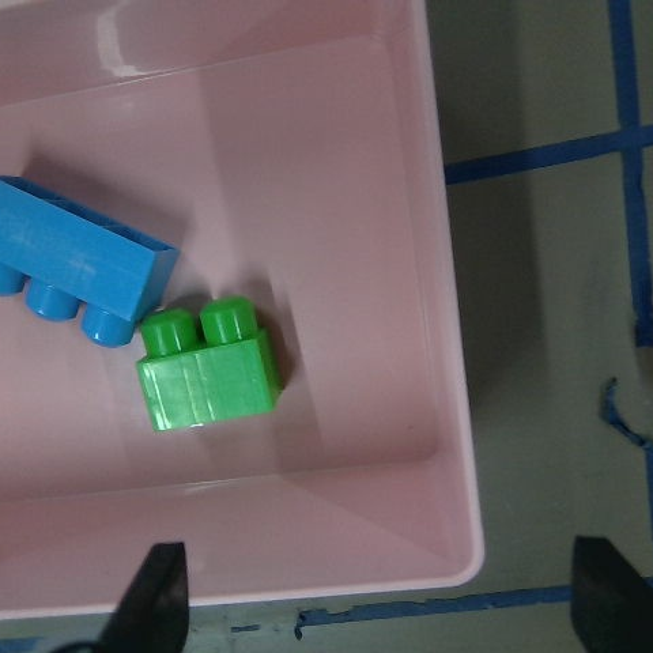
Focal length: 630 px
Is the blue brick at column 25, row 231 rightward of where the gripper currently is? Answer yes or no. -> no
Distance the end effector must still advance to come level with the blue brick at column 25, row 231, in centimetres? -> 15.5 centimetres or so.
